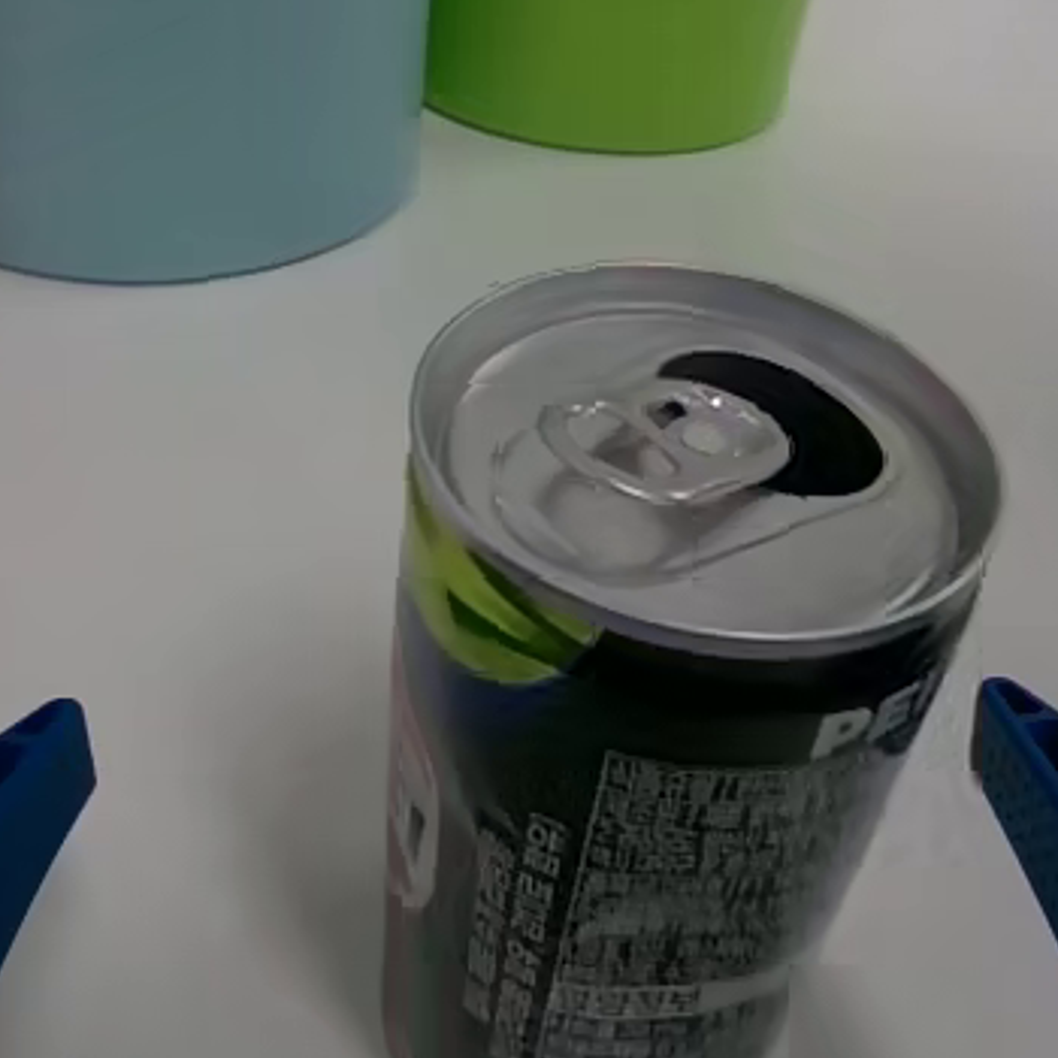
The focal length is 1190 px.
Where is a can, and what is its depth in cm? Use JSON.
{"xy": [666, 621], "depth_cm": 8.9}
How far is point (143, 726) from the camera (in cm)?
19.3
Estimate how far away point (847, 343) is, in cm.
12.1
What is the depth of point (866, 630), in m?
0.090
